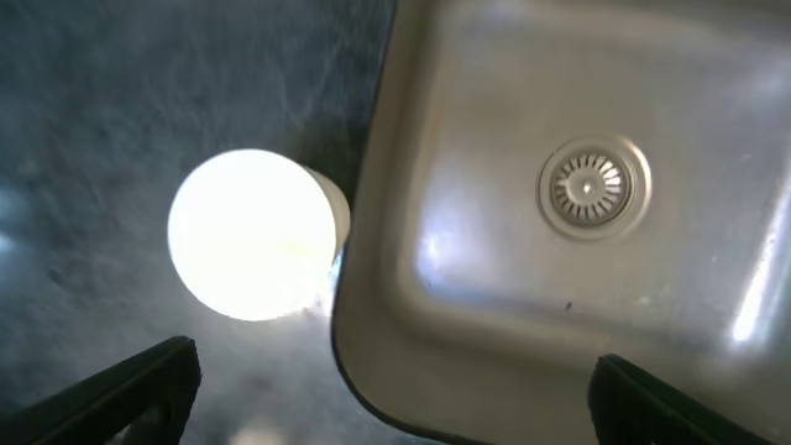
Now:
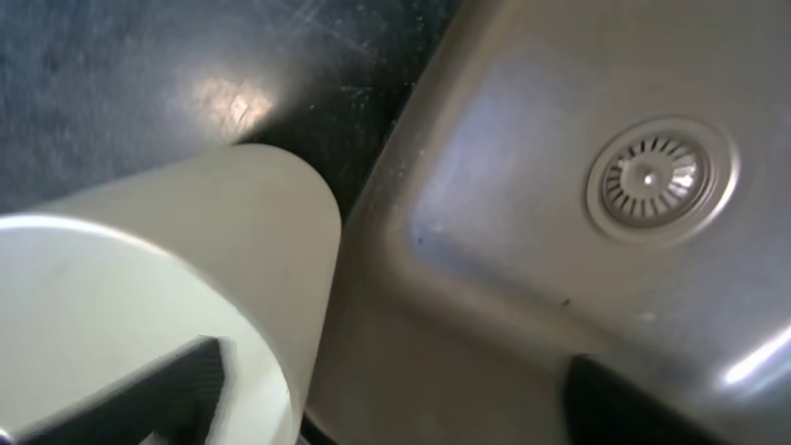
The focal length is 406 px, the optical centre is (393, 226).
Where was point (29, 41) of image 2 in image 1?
[167, 154]
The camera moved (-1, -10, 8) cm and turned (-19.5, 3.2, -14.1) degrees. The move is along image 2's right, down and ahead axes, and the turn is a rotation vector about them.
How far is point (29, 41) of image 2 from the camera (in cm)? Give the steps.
Same point in image 1: (167, 154)
Lens distortion: small
With the camera's turn undone = (167, 154) rotated by (19.5, -3.2, 14.1) degrees = (145, -80)
Shift in y = -80 − 41 = -121 px
Pixels from centre = -80 − 226 = -306 px
Depth = (focal length × move down − pixels from centre × move ahead) / shift = (406 × (-10) − (-306) × 8) / (-121) = (-4060 − (-2448)) / (-121) = -1612 / (-121) = 13.3 cm
